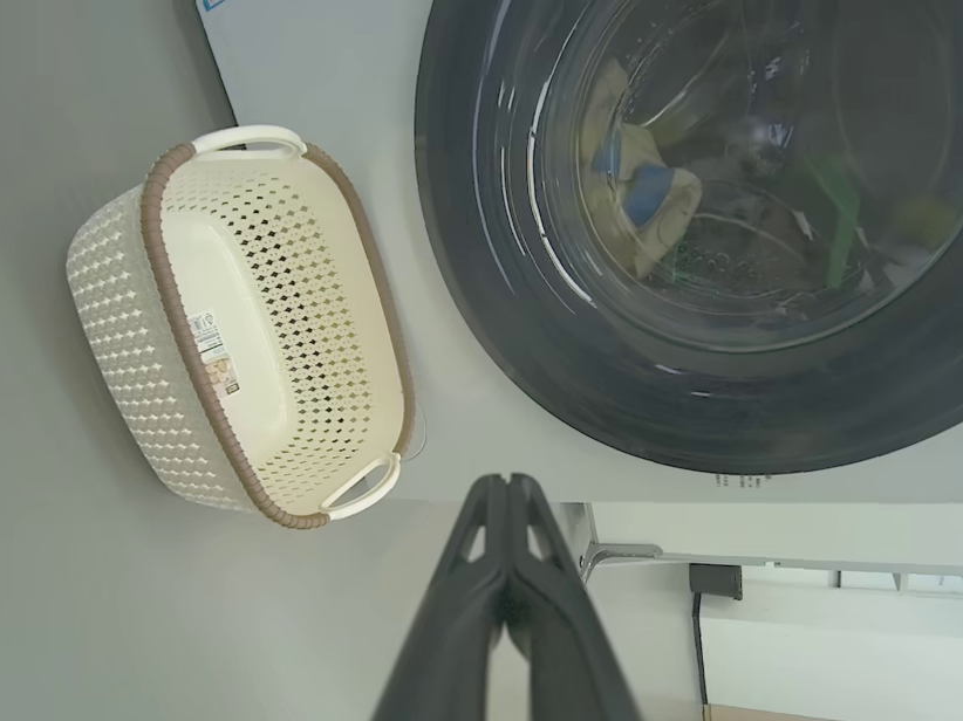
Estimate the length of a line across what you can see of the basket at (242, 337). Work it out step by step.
Actual size ≈ 24.1 cm
Edges: (107, 384), (387, 288)
Size in pixels = √((387 - 107)² + (384 - 288)²) = 296 px
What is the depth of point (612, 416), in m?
0.466
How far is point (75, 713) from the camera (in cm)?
39.0
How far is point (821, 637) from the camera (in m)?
3.117
